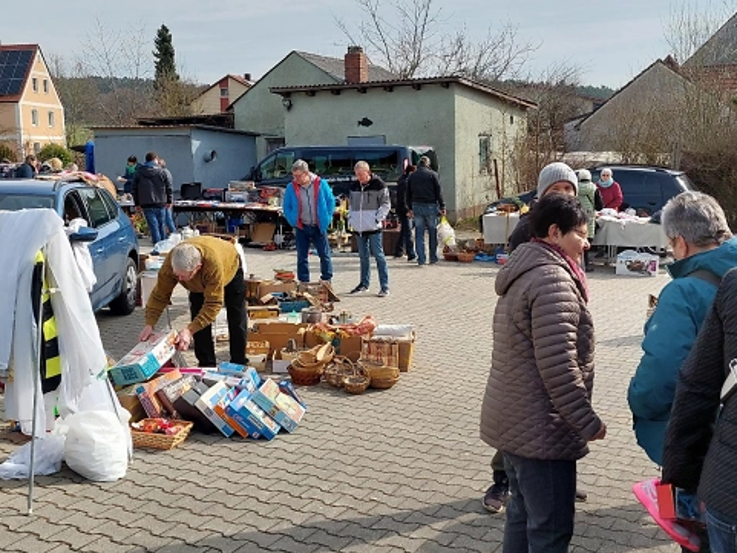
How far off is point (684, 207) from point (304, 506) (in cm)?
282

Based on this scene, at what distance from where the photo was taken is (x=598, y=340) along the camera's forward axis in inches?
364

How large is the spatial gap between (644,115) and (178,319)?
17508mm

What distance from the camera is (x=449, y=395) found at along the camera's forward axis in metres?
7.16

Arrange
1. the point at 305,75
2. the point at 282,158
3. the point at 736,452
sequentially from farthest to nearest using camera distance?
the point at 305,75 > the point at 282,158 > the point at 736,452

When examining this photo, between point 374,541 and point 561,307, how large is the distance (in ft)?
6.41

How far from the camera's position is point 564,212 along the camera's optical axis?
132 inches

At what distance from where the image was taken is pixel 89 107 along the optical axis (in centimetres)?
5446

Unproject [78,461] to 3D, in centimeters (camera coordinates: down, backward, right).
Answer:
(118, -522, -185)

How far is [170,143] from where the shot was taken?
21.7 metres

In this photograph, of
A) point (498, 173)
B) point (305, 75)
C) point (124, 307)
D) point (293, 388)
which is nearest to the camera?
point (293, 388)

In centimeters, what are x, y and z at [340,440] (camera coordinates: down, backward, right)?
(121, -604, -20)

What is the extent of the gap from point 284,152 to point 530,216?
16.3 m

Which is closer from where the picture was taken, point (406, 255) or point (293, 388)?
point (293, 388)

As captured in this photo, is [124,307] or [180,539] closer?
[180,539]

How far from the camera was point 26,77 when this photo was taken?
5788 cm

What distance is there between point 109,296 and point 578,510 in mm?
6464

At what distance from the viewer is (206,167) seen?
22362mm

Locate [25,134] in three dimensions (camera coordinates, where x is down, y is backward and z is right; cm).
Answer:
(-1013, -5697, -2439)

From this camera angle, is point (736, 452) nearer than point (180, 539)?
Yes

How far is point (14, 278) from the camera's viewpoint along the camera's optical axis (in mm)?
4787

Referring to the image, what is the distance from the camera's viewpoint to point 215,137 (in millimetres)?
23012

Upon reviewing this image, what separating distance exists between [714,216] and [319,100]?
20855 millimetres
